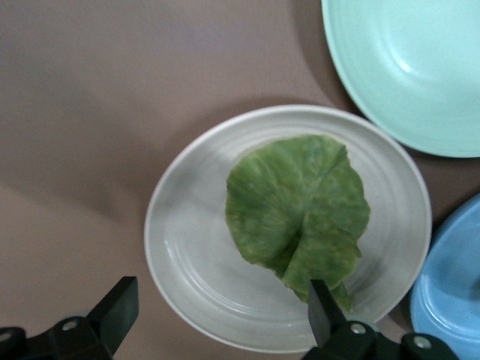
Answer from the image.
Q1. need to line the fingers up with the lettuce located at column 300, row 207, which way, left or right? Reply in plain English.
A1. To line up with the lettuce located at column 300, row 207, the gripper must shift right.

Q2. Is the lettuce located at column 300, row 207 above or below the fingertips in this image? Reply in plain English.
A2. In the image, the lettuce located at column 300, row 207 is above the fingertips.

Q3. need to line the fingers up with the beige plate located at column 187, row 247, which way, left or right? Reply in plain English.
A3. To line up with the beige plate located at column 187, row 247, the gripper must shift left.

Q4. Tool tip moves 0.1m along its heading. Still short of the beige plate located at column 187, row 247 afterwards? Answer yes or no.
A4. no

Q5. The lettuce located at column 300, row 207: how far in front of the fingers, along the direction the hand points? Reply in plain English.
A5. Depth-wise, along the approach, the lettuce located at column 300, row 207 lies in front of the fingers by 4.4cm.

